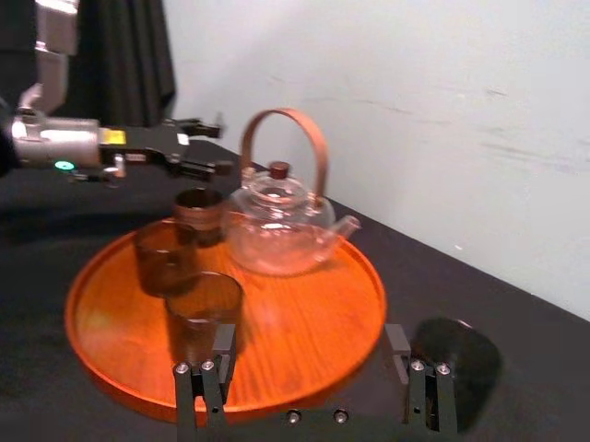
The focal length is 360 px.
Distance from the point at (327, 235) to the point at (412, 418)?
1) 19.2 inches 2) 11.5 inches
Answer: 2)
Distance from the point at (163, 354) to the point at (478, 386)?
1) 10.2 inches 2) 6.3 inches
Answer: 1)
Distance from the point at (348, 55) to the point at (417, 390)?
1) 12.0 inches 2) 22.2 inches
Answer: 2)
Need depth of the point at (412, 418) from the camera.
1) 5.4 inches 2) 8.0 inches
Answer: 1)
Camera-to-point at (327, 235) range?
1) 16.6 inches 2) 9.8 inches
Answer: 1)
